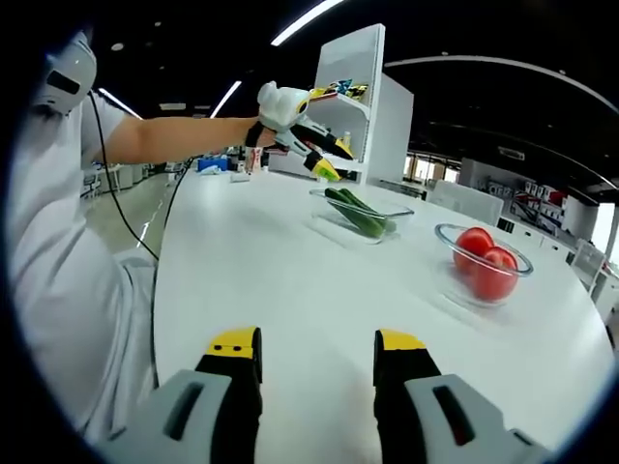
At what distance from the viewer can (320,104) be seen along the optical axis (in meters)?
1.135

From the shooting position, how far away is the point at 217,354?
2.63 inches

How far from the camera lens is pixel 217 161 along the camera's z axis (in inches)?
46.88

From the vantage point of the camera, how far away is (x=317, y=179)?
43.98 inches

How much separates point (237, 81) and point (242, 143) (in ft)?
15.428

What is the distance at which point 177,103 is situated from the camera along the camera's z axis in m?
3.725

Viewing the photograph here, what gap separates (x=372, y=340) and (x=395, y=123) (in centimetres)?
341.1

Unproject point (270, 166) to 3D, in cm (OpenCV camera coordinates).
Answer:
(-40.5, -52.1, 153.4)

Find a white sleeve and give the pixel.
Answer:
(108,124)

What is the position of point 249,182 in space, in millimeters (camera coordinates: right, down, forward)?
(-326, -225, 863)

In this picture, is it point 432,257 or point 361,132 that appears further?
point 361,132

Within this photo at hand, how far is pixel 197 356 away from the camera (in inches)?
4.05

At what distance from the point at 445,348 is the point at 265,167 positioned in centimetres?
150.3

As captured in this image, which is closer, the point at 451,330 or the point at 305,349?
the point at 305,349

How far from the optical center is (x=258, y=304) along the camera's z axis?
0.171 m

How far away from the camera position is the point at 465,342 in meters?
0.133

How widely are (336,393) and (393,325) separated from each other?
0.286 ft

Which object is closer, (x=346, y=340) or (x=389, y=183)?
(x=346, y=340)
